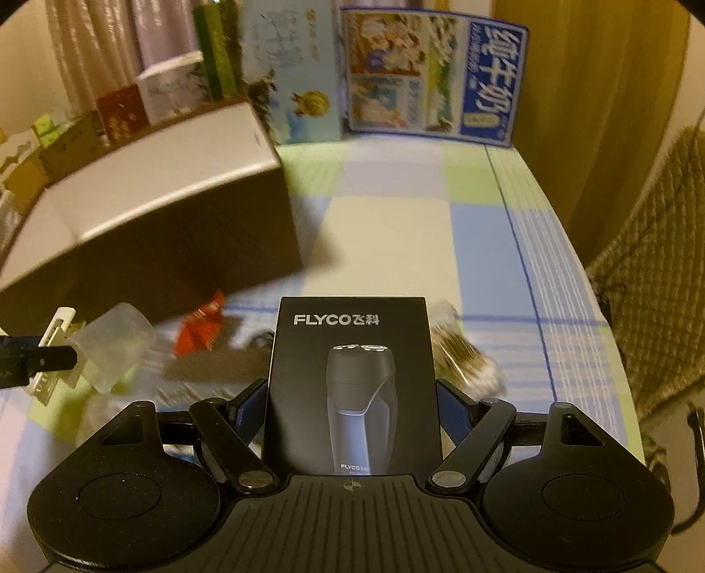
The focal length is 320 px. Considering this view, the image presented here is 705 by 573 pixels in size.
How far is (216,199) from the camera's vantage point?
22.3 cm

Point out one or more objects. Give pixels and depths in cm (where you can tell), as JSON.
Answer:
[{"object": "clip", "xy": [50, 353]}, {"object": "black FLYCO shaver box", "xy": [352, 379], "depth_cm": 13.1}, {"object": "brown box", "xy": [167, 221], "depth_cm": 21.5}, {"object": "quilted chair", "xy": [661, 273]}]

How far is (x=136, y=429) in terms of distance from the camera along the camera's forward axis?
0.07m

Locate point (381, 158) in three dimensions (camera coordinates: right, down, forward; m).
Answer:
(0.044, -0.213, 0.451)

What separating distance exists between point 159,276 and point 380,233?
22.6 centimetres

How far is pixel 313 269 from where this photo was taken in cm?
31.9

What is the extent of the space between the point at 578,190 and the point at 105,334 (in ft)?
2.95

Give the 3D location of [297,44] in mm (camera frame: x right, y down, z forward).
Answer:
(-76, -363, 351)

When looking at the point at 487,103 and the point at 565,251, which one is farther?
the point at 487,103

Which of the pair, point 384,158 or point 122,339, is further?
point 384,158

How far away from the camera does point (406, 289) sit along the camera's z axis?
29.9cm

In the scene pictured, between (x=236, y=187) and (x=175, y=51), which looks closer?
(x=236, y=187)

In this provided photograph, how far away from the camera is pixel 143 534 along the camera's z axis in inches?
1.39

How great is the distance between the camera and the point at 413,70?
40.2 cm

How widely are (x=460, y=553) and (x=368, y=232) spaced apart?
332 millimetres

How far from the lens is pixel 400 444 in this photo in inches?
4.51

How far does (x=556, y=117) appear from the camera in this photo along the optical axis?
49.4 cm

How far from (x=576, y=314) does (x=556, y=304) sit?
0.02 m
